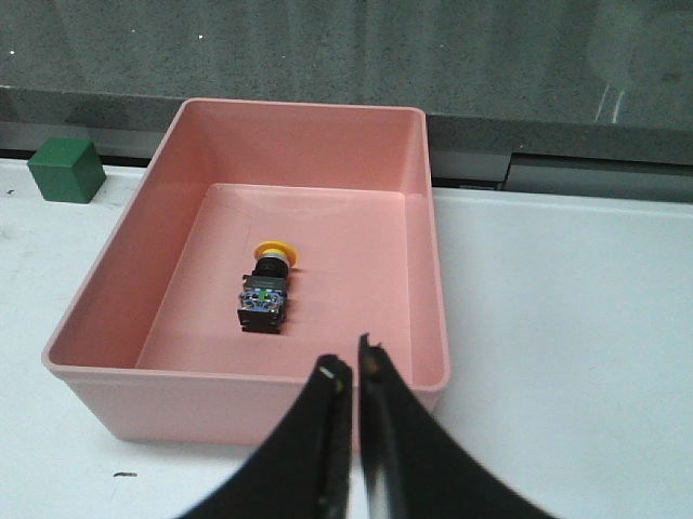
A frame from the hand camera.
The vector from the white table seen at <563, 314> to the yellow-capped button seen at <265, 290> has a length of 262 millimetres.
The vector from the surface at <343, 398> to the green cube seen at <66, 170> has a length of 536 millimetres.
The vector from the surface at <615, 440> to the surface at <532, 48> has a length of 472 millimetres.
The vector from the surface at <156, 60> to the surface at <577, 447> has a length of 568 millimetres.
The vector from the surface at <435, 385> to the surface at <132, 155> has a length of 462 millimetres.
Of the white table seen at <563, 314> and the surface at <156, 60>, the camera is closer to the white table seen at <563, 314>.
